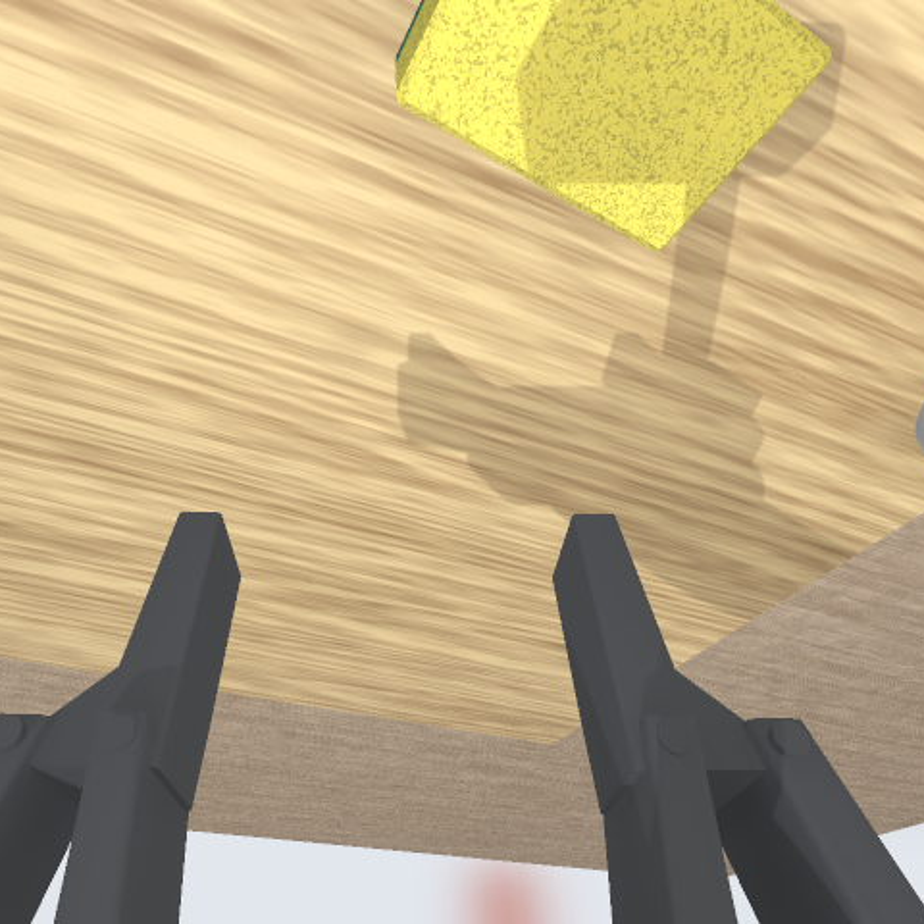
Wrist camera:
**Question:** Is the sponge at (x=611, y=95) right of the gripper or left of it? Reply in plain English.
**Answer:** With respect to the fingers, the sponge at (x=611, y=95) is located on the right.

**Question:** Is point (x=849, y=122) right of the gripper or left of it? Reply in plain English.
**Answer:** With respect to the fingers, point (x=849, y=122) is located on the right.

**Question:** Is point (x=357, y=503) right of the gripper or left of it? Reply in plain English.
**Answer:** With respect to the fingers, point (x=357, y=503) is located on the left.

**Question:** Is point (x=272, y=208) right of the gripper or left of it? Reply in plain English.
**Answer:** With respect to the fingers, point (x=272, y=208) is located on the left.

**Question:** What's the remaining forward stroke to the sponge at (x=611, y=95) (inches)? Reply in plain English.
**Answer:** Only counting the approach direction, the sponge at (x=611, y=95) is forward of the fingertip plane by 4 in.

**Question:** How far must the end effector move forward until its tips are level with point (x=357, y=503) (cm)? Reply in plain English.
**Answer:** Looking down the gripper's axis, the fingertips are behind point (x=357, y=503) by 13 cm.

